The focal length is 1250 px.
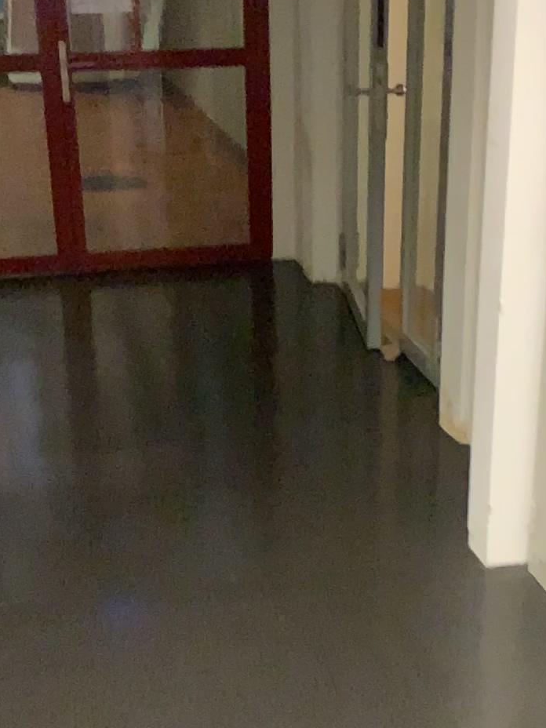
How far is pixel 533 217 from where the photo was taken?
2.95 metres

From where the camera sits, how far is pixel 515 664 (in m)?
2.84

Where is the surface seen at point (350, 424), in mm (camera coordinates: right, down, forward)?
(273, 212, 4381)

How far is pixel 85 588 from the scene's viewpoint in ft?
10.7

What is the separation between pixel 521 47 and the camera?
288 cm

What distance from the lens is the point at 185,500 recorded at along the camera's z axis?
3.78 metres

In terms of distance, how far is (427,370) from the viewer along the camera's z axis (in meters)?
4.90

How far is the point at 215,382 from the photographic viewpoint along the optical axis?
4797mm

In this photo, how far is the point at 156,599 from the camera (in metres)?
3.18

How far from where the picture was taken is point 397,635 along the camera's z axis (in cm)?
299
